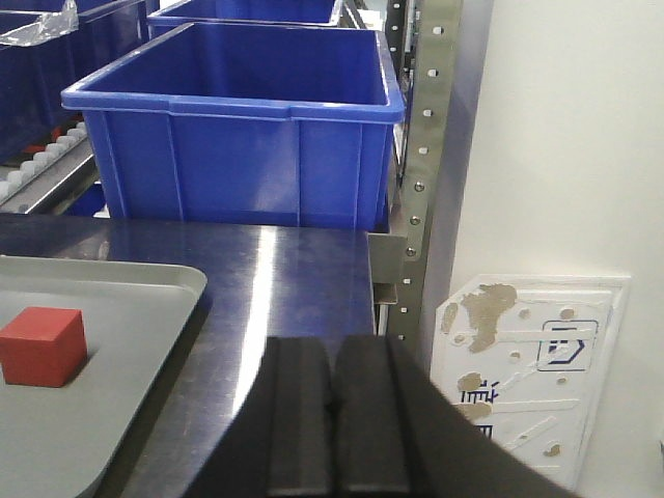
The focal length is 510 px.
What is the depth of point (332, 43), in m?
0.882
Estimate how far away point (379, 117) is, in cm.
49.1
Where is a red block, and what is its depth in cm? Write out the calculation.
Location: (43, 347)
Endpoints: (44, 307), (44, 386)
Span in pixels = 386 - 307 = 79 px
Actual span ≈ 4.7 cm
Depth = focal length * actual span / span in pixels = 510 * 4.7 / 79 = 30.3 cm
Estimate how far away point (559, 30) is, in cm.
66.5
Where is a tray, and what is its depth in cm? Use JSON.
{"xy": [171, 297], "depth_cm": 41.0}
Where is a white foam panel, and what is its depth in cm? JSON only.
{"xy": [540, 363], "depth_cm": 82.9}
